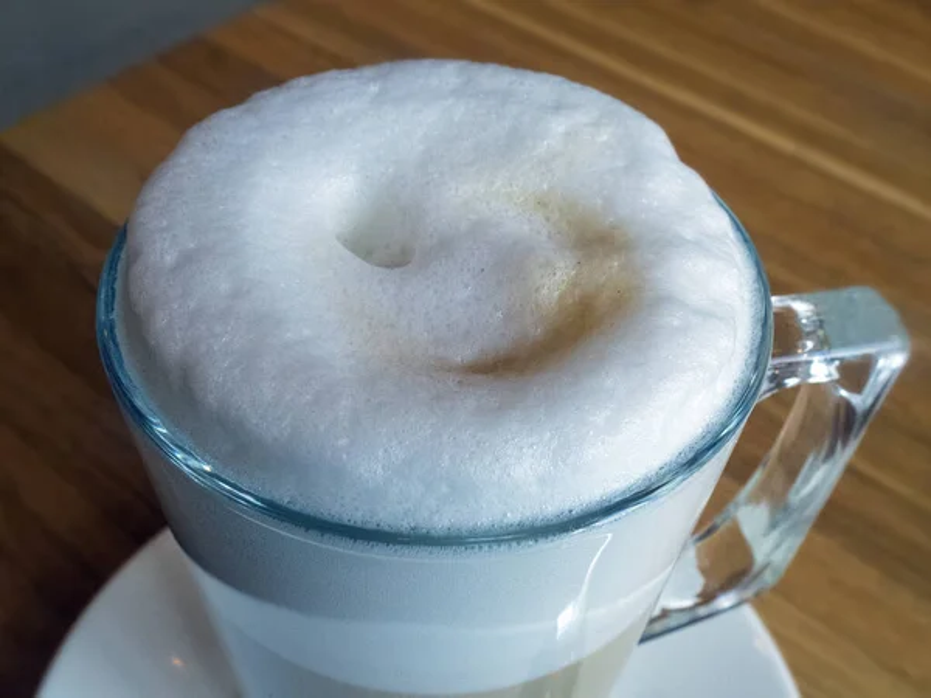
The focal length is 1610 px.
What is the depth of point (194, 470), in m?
0.179
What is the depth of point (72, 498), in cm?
28.1
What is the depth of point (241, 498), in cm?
17.6
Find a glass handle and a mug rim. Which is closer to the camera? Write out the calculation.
Glass handle: at (798, 458), depth ≈ 23.7 cm
Mug rim: at (362, 534), depth ≈ 17.2 cm
Depths: 17.2 < 23.7
Answer: mug rim
